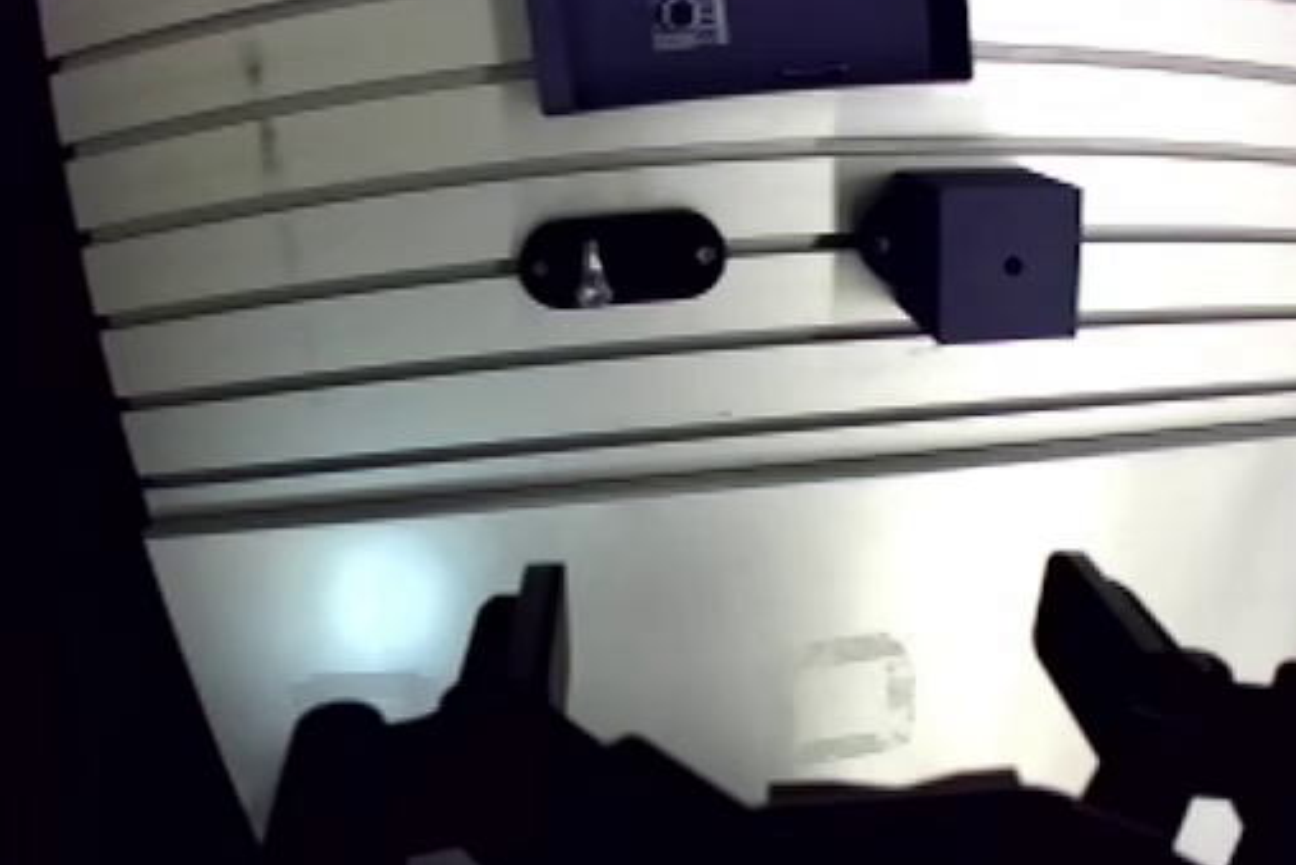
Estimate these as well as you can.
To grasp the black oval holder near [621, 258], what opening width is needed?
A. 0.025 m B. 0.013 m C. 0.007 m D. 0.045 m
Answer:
D
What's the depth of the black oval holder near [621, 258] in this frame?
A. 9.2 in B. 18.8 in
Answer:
B
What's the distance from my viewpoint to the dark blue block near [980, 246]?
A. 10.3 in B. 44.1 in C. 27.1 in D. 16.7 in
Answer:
D
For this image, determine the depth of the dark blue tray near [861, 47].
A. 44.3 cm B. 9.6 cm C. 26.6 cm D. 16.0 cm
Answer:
A
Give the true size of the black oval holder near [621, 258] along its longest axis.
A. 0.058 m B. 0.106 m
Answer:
B
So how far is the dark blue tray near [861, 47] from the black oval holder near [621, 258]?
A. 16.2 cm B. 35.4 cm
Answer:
A
